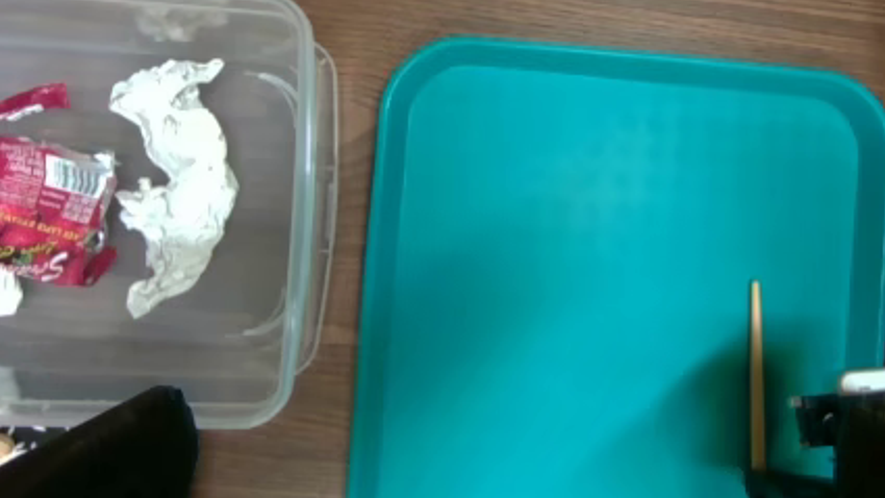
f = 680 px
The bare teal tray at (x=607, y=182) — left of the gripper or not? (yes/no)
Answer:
No
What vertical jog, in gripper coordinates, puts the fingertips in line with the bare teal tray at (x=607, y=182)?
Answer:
Down by 10.2 cm
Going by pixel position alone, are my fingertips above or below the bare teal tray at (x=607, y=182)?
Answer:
Below
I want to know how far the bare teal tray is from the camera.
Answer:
40.0 cm
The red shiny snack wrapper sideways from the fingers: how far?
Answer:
Left by 26.5 cm
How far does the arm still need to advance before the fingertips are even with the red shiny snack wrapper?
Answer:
23.8 cm
